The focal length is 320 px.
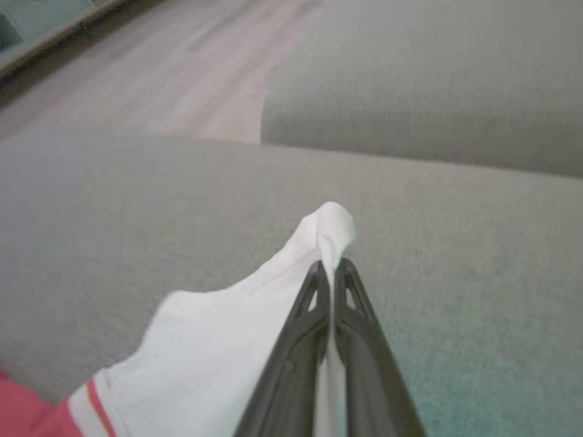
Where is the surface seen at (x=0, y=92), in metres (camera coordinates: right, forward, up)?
(-1.580, 1.908, 0.687)

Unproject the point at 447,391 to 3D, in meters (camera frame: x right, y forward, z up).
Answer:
(0.059, 0.111, -0.066)

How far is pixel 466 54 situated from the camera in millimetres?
321

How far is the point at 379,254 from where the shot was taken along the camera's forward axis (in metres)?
0.162

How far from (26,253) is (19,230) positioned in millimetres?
37

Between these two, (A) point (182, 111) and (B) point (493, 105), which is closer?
(B) point (493, 105)

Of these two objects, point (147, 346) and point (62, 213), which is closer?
point (147, 346)

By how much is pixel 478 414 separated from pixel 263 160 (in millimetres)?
207

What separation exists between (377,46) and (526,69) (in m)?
0.161

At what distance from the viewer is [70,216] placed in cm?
26.2

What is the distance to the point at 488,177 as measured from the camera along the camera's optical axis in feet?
0.604

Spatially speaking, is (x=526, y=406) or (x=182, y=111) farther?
(x=182, y=111)

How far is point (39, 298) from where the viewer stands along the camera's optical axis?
208mm

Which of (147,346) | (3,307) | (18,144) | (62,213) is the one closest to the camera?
(147,346)

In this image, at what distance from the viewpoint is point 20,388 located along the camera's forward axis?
0.152 meters

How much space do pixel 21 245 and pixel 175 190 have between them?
0.121 meters

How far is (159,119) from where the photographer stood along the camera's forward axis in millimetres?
1194

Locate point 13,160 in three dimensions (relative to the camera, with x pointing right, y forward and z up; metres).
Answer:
(-0.304, 0.382, 0.063)

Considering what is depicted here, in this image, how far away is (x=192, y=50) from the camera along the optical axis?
156.2 cm

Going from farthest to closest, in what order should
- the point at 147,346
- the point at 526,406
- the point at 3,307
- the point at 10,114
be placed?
the point at 10,114, the point at 3,307, the point at 147,346, the point at 526,406

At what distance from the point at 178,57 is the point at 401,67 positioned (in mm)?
1451

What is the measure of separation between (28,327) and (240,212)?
13.9 cm

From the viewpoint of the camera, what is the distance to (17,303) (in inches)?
8.29
